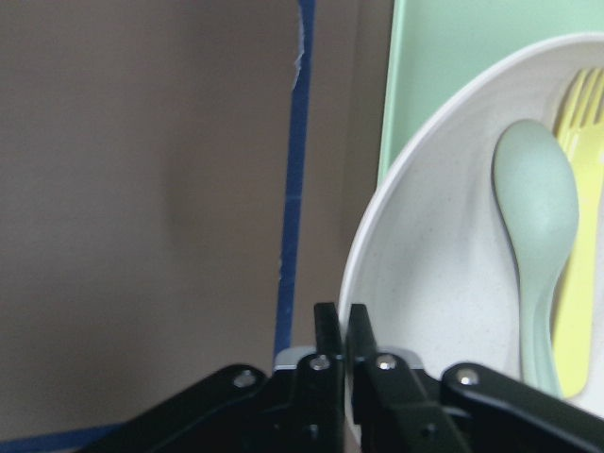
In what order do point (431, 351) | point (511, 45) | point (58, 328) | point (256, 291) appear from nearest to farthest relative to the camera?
point (431, 351)
point (58, 328)
point (256, 291)
point (511, 45)

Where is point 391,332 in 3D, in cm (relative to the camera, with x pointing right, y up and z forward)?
(3.2, -4.2, 17.4)

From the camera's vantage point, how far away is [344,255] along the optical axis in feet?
0.852

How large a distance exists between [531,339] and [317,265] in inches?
4.50

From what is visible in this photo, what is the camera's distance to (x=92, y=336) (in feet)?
0.707

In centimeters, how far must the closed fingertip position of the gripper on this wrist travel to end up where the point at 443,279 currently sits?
5.2

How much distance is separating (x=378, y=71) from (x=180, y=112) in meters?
0.111

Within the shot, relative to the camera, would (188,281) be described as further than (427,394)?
Yes

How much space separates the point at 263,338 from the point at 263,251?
0.051 metres

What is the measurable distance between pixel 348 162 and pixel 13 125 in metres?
0.161

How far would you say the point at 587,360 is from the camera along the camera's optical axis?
220 mm

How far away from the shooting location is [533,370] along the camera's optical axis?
0.207 m

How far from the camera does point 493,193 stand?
0.187 meters

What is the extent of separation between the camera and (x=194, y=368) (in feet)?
0.781

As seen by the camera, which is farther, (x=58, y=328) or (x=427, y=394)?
(x=58, y=328)

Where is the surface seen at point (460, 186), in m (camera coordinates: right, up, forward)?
(0.060, 0.015, 0.176)

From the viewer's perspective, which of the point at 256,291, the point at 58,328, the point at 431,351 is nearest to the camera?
the point at 431,351

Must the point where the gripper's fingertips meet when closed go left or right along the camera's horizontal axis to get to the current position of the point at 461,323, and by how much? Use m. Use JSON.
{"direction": "right", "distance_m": 0.054}

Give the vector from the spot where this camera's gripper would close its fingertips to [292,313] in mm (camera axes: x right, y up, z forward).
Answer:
(-22, -12, 95)

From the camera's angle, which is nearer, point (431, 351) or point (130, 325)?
point (431, 351)

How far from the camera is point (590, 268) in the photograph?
0.216 m

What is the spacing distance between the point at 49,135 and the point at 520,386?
0.202 metres

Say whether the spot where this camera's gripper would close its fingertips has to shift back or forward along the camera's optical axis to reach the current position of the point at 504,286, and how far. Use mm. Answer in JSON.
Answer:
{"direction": "forward", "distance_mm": 38}

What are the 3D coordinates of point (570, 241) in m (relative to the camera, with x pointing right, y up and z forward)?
(0.114, -0.007, 0.193)

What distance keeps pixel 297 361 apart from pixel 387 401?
0.085ft

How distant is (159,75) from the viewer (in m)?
0.206

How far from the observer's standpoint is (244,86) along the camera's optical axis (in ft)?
0.725
